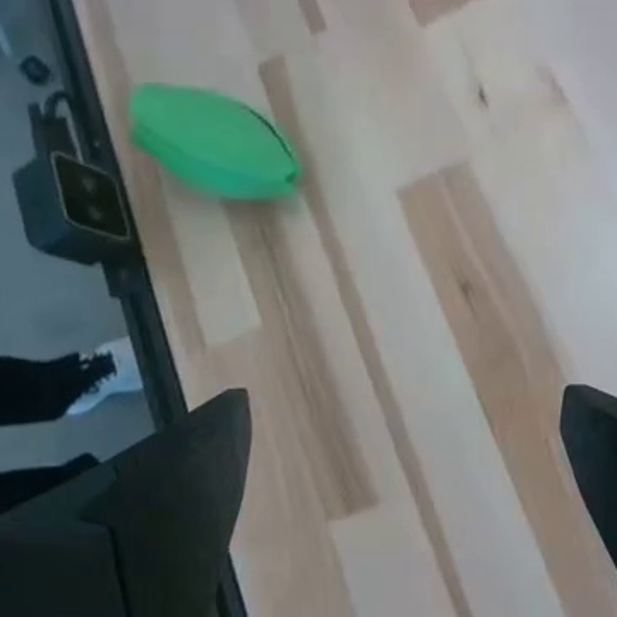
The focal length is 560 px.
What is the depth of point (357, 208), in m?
0.278
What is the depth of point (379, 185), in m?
0.276
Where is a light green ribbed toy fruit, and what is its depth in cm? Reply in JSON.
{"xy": [218, 144], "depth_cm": 26.3}
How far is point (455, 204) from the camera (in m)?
0.265
